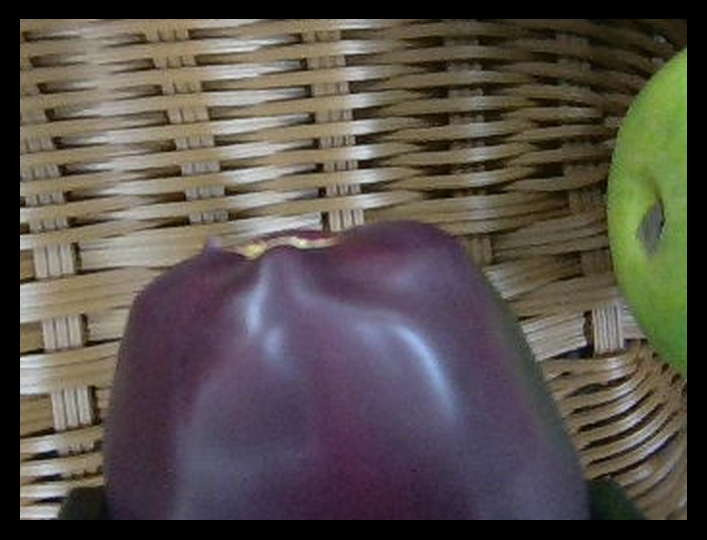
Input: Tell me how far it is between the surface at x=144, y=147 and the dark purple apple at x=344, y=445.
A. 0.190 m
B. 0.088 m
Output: B
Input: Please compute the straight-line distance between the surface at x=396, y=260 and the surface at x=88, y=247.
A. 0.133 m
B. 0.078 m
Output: B
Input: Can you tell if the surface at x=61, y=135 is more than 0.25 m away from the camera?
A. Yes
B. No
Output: B
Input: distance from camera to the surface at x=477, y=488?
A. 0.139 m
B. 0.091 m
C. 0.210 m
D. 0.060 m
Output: A
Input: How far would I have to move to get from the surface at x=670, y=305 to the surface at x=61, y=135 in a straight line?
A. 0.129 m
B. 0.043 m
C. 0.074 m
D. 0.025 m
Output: A
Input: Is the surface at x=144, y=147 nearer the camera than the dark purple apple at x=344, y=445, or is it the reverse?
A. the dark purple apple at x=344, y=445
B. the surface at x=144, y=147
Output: A
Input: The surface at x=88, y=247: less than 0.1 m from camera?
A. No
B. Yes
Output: A
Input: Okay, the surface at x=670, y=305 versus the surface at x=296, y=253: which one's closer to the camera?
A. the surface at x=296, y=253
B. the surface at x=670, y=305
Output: A
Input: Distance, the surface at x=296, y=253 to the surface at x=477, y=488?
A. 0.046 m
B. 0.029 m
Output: A
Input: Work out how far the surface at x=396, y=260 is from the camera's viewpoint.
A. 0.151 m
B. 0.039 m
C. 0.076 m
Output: A
